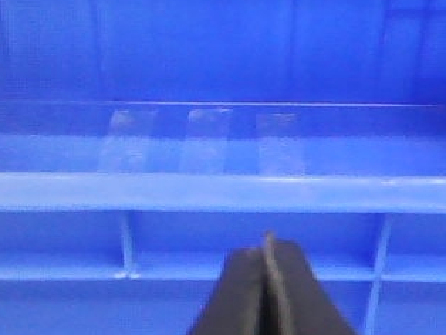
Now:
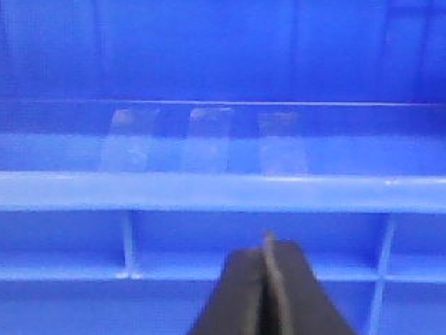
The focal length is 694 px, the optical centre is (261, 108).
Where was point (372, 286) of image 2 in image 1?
[369, 285]
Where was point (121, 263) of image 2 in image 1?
[119, 263]
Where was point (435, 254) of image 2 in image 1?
[431, 254]
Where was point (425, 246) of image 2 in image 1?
[421, 246]
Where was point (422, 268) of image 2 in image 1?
[418, 268]
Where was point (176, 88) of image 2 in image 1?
[175, 89]
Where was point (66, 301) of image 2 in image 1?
[65, 301]
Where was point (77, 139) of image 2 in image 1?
[76, 140]
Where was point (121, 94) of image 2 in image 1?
[120, 95]
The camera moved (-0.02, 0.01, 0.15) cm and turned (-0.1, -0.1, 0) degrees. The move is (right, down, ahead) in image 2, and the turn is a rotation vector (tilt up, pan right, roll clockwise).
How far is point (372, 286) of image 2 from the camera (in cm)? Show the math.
Match in image 1: (369, 285)
Lens distortion: small
Without the rotation = (369, 285) rotated by (0.1, 0.1, 0) degrees = (370, 284)
Shift in x = 370 - 372 = -2 px, too small to triangulate
Estimated depth ≈ 18.4 cm
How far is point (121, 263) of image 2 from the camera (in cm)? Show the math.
Match in image 1: (119, 263)
Lens distortion: small
Without the rotation = (119, 263) rotated by (0.1, 0.1, 0) degrees = (120, 262)
Shift in x = 120 - 121 = -1 px, too small to triangulate
Estimated depth ≈ 18.1 cm
